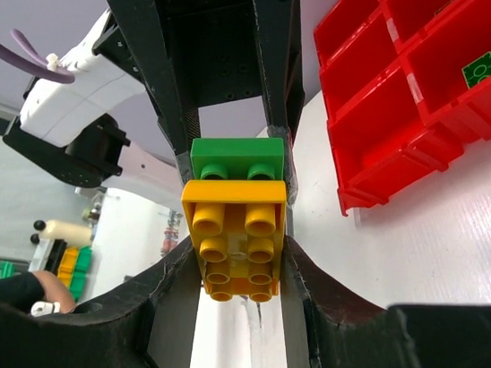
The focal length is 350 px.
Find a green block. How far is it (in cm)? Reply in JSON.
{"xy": [249, 158], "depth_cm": 11.7}
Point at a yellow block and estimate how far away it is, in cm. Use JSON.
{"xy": [235, 217], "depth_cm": 11.6}
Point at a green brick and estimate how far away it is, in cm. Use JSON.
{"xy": [484, 66], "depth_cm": 38.3}
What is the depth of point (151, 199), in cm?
55.2
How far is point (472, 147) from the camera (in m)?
0.395
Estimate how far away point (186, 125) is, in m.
0.147
